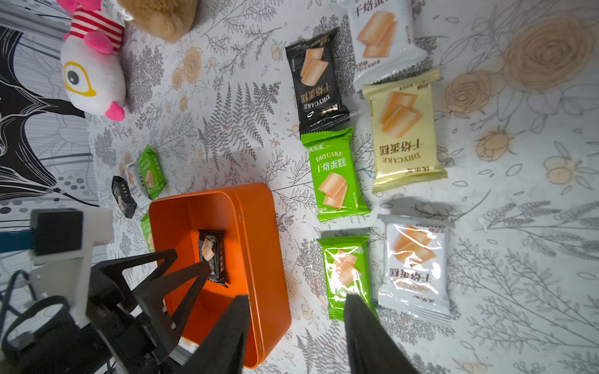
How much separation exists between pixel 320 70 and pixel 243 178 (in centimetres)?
15.4

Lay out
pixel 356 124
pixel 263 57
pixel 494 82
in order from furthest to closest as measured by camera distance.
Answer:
1. pixel 263 57
2. pixel 356 124
3. pixel 494 82

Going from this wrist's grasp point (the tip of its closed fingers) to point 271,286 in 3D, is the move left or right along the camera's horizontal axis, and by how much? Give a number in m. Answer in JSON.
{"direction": "left", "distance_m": 0.029}

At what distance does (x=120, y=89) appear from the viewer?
385mm

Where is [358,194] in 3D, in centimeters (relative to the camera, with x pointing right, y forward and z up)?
(5.6, 18.9, -0.7)

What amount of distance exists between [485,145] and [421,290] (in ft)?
0.368

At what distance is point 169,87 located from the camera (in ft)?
1.109

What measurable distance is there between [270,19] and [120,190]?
451mm

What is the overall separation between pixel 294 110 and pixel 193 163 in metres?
0.194

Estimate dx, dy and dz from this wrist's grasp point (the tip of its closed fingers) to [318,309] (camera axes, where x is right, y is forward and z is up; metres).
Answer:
(0.025, 0.143, -0.079)

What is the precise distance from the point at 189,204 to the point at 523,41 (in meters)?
0.396

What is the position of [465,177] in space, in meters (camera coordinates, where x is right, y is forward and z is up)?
(0.126, 0.157, 0.007)

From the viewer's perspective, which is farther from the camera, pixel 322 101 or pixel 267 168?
pixel 267 168

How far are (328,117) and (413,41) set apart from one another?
79mm

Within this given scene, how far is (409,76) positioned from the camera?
0.552ft

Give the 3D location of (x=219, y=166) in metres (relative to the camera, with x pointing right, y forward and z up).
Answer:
(-0.109, 0.298, 0.028)

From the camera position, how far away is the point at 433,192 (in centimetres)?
16.9

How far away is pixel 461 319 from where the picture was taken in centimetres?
16.8

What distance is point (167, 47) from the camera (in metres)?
0.330

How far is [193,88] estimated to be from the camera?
0.307 m

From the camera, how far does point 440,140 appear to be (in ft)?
0.532

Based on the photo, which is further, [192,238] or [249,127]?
[192,238]

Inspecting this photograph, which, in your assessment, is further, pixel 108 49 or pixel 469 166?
pixel 108 49

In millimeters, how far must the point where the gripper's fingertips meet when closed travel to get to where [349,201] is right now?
115

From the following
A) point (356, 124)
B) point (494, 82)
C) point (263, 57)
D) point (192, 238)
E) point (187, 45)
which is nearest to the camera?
point (494, 82)

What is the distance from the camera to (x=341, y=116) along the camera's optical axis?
187 mm

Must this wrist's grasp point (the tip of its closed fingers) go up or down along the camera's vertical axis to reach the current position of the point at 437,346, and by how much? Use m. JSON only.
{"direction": "down", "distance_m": 0.077}
